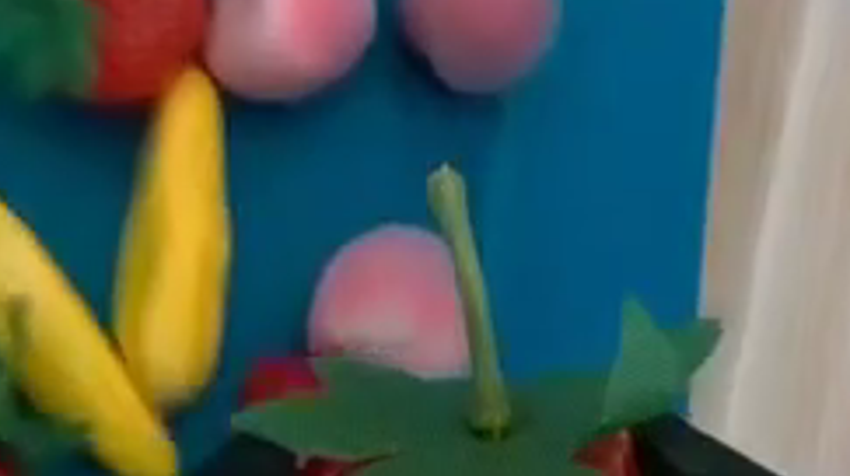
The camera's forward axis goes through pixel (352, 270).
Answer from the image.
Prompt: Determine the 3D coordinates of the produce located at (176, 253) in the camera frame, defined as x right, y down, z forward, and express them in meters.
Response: (-0.031, -0.003, 0.197)

